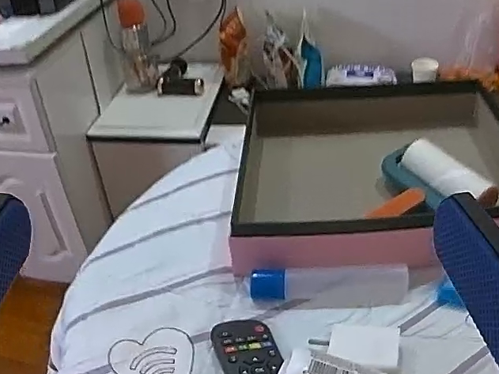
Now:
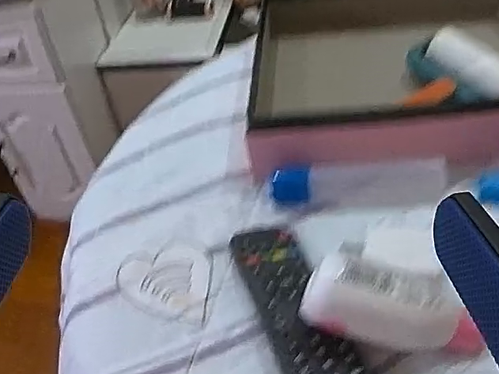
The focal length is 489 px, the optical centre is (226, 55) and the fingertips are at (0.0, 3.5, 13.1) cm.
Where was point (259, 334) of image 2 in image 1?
out of view
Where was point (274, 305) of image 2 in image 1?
out of view
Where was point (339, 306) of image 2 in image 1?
out of view
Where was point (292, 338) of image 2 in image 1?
out of view
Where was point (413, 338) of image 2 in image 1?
out of view
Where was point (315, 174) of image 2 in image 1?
[291, 274]
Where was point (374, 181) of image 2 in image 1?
[344, 282]
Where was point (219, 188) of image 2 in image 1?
[203, 281]
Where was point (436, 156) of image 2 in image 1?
[402, 262]
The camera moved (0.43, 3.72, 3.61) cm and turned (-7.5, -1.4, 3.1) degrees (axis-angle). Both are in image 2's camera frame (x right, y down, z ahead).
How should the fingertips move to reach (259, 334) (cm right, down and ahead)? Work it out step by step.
Same point in image 1: out of view, so can't triangulate
Estimated depth ≈ 24.8 cm
Right of the camera ≈ 1.9 cm
Down from the camera ≈ 16.0 cm
Offset = (right, down, depth) - fingertips = (1.9, 16.0, 24.8) - (0.0, 3.5, 13.1) = (1.9, 12.5, 11.7) cm
Between the fingers? no
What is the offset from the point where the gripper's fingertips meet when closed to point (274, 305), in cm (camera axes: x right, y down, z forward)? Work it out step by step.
Same point in image 1: out of view, so can't triangulate
Estimated depth ≈ 25.1 cm
Right of the camera ≈ 2.7 cm
Down from the camera ≈ 14.2 cm
Offset = (right, down, depth) - fingertips = (2.7, 14.2, 25.1) - (0.0, 3.5, 13.1) = (2.7, 10.7, 12.0) cm
Between the fingers? no
